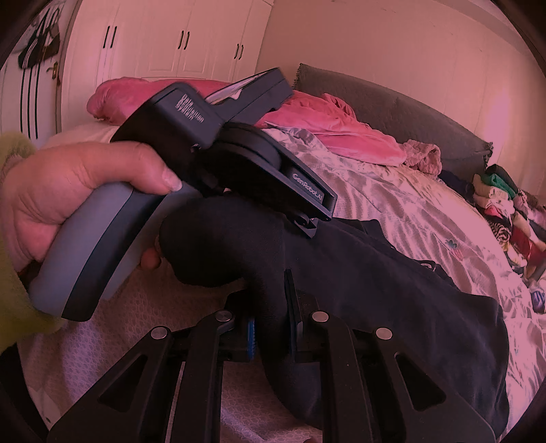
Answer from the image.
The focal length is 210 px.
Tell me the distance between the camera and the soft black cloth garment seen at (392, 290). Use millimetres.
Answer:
approx. 163 mm
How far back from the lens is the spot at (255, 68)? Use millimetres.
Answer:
approx. 2220 mm
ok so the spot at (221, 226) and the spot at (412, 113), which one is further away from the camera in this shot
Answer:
the spot at (412, 113)
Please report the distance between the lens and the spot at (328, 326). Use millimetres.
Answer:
approx. 70 mm
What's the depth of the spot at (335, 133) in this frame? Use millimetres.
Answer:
approx. 760 mm
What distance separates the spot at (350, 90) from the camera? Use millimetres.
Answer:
approx. 1631 mm
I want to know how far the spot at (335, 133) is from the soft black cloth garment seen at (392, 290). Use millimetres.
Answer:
approx. 748 mm
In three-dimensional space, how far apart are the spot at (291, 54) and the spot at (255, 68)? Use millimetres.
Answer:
approx. 564 mm
